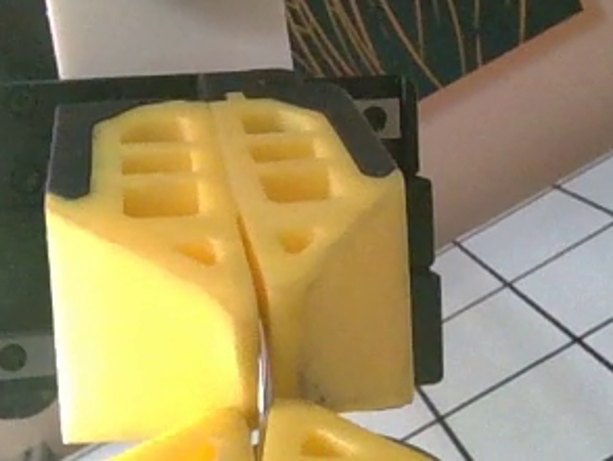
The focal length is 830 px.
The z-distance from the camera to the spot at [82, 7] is 16.3 cm.
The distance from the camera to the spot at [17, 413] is 17.5 cm.
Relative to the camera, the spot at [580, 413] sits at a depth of 48.8 cm.
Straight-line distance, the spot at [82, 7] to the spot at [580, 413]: 40.8 cm.
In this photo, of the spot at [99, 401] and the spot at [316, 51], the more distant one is the spot at [316, 51].
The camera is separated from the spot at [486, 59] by 75.6 cm.
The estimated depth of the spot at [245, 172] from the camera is 12.0 cm.
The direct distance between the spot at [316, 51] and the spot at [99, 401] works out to 64.4 cm.
